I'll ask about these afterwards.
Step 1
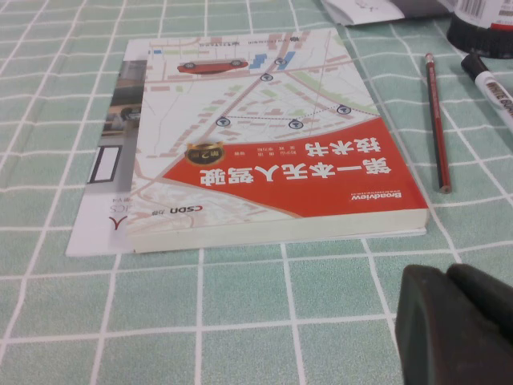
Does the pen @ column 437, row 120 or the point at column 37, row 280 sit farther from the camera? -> pen @ column 437, row 120
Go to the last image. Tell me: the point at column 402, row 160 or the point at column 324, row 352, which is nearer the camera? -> point at column 324, row 352
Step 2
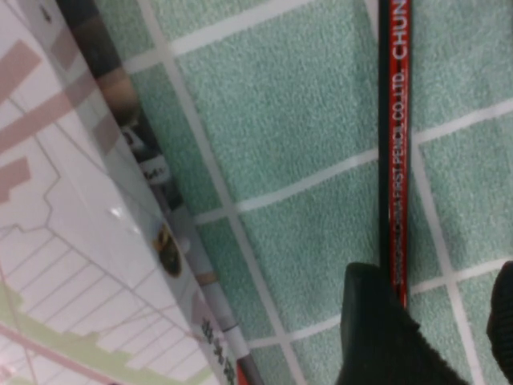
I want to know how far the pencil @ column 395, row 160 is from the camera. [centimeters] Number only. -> 11.4
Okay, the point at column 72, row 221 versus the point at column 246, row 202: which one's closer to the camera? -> point at column 72, row 221
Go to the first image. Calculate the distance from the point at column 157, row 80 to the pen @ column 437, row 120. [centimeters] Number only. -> 23.0
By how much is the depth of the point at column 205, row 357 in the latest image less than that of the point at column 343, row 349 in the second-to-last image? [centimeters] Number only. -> 12.8
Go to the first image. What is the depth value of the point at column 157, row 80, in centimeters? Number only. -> 41.5
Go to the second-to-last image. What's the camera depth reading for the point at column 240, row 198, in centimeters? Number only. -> 29.8
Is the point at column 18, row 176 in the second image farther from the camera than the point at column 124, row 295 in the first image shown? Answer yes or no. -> No.
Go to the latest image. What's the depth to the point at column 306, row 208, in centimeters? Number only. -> 12.5
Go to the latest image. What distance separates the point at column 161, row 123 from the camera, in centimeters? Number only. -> 11.5
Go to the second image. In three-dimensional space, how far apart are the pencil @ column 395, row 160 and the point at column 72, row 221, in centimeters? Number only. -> 7.3
